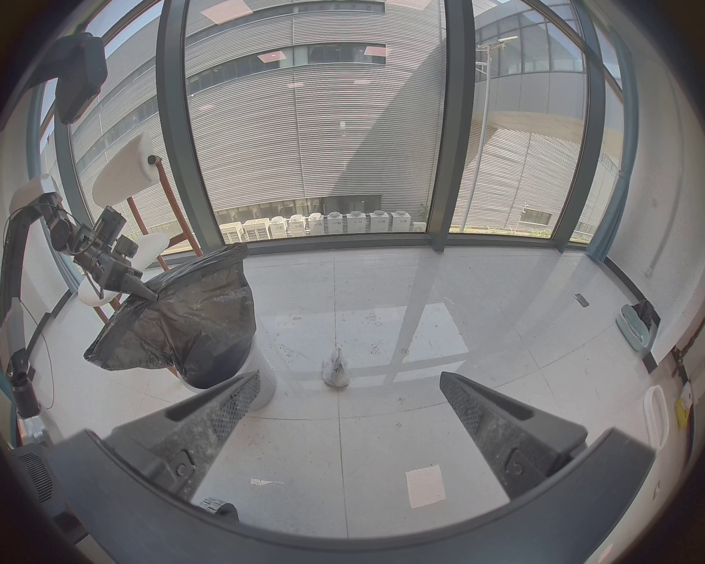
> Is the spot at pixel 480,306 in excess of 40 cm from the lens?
yep
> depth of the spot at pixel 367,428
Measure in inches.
18.2
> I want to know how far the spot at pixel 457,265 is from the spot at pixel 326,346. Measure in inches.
34.4
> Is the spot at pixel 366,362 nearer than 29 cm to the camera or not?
nope
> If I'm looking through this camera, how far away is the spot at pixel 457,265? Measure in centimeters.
103.9
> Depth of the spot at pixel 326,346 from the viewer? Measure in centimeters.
67.6
